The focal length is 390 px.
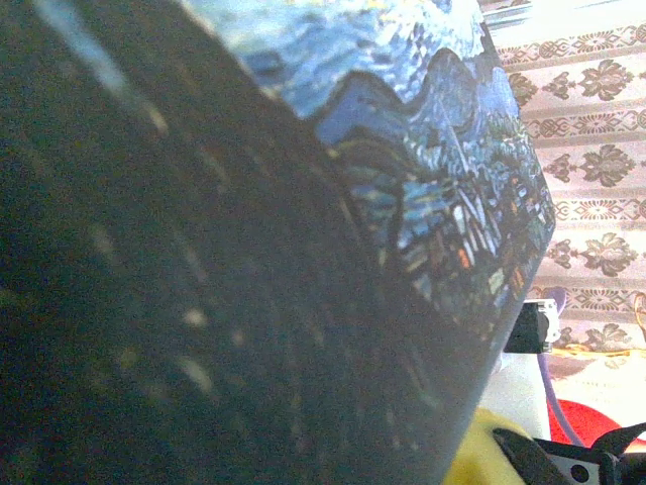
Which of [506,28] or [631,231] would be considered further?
[506,28]

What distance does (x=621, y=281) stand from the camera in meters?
0.588

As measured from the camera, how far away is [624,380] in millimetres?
567

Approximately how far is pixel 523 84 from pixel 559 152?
0.137 meters

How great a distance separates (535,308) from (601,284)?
0.538m

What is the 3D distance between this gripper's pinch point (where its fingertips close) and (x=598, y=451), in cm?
12.7

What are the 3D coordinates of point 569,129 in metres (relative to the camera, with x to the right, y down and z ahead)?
(0.402, -0.187, 0.643)

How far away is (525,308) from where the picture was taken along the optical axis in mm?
175

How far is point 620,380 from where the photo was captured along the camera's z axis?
568 mm

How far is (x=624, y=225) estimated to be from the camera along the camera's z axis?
23.48 inches

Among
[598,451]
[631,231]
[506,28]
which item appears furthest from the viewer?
[506,28]

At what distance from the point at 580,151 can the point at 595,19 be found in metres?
0.212

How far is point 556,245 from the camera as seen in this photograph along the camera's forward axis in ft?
2.068

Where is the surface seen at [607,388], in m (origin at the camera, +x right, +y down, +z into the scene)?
(0.413, 0.214, 0.572)

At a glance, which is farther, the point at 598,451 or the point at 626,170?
the point at 626,170

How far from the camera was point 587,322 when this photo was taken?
0.597 meters

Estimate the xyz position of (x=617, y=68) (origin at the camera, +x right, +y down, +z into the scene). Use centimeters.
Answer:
(46.6, -28.0, 62.3)

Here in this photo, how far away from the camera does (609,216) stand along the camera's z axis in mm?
606

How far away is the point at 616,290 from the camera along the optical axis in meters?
0.589

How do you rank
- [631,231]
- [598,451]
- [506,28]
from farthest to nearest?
[506,28] > [631,231] > [598,451]

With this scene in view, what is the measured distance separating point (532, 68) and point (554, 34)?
59 millimetres

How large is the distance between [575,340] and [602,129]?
33.6 centimetres

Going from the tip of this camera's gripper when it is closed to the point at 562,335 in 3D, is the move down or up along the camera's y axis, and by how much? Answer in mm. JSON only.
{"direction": "down", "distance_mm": 110}

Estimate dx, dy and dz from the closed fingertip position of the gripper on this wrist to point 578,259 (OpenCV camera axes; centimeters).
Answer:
(39.7, -0.9, 52.1)

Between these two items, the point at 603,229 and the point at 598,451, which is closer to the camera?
the point at 598,451

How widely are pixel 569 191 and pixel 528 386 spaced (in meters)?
0.574
